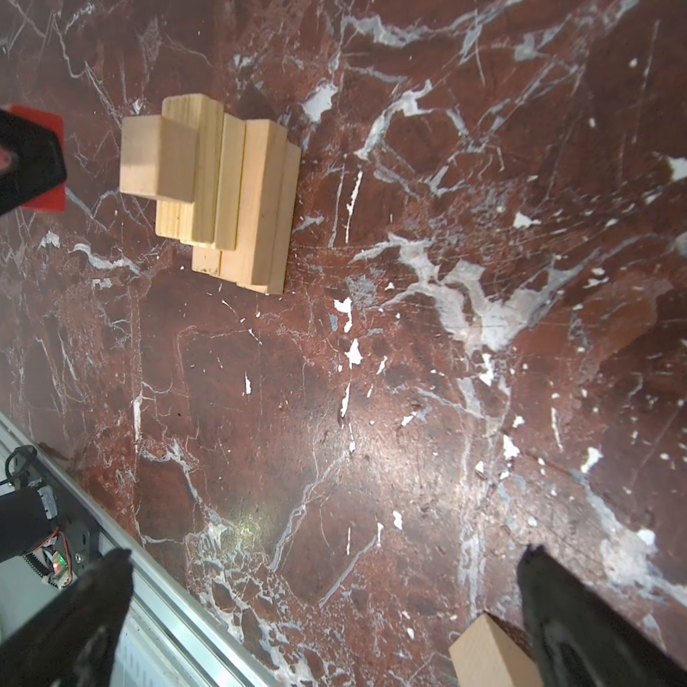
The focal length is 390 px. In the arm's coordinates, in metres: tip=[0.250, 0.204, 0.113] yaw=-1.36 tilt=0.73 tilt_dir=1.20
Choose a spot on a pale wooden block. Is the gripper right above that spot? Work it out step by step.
Pale wooden block: at (245, 263)
Spot straight below the gripper: (452, 444)
Offset right in the picture ≈ -0.100 m
Offset up in the picture ≈ 0.081 m
Picture right, in the arm's axes = (cos(yaw), sin(yaw)) = (cos(-1.36), sin(-1.36)) = (0.209, -0.978)
Picture up, in the arm's axes = (-sin(yaw), cos(yaw)) = (0.978, 0.209)
Move = offset right × picture right + offset up × picture up = -0.100 × (0.209, -0.978) + 0.081 × (0.978, 0.209) = (0.058, 0.115) m
New position = tip + move = (0.250, 0.204) + (0.058, 0.115) = (0.308, 0.319) m
Distance to move = √(0.058² + 0.115²) = 0.129 m
Lined up (within 0.02 m)? 0.129 ≥ 0.02, so no
